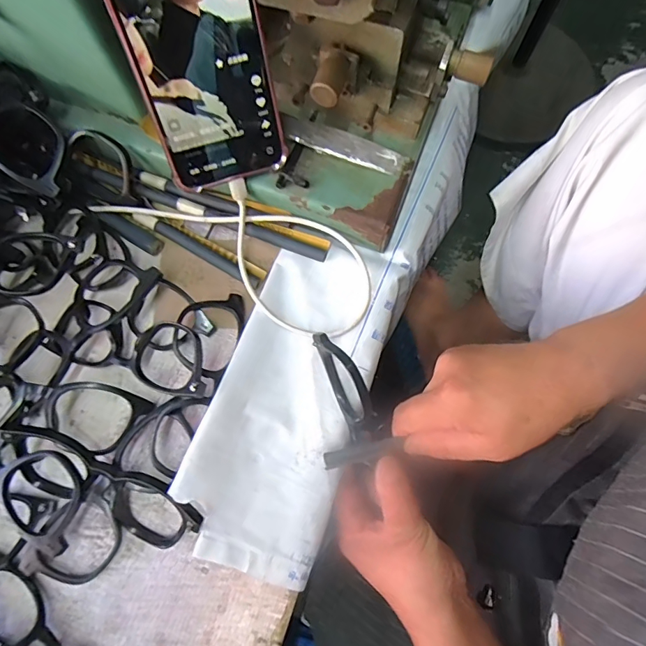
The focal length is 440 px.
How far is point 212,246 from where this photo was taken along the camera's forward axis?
13.51 inches

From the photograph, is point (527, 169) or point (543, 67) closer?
point (527, 169)

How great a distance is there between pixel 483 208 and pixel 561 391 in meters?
1.05

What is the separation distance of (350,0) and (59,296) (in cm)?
28.0

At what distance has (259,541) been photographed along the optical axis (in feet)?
0.93

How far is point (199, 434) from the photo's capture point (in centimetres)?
28.3

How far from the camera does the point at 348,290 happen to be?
13.05 inches

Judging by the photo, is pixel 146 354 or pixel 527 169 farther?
pixel 527 169

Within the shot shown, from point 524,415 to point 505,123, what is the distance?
4.003 ft

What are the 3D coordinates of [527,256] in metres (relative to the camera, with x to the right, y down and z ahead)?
(0.198, -0.065, 0.431)

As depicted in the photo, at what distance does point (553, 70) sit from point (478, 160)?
33.0 cm

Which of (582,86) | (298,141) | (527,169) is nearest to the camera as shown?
(298,141)

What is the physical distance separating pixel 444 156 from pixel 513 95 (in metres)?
1.06

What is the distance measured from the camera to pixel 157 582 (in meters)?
0.29

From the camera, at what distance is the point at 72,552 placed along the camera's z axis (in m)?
0.29

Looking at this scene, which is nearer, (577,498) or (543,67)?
(577,498)

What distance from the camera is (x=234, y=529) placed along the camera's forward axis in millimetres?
279

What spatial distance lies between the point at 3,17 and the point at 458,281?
102.1 centimetres

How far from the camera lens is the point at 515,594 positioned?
30.5cm

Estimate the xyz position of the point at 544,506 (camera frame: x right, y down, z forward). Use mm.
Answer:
(153, 127, 306)

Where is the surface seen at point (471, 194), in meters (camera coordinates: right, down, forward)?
(0.401, -0.346, 1.197)

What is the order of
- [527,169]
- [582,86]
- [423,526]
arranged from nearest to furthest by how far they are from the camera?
1. [423,526]
2. [527,169]
3. [582,86]

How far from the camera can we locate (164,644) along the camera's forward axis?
278mm
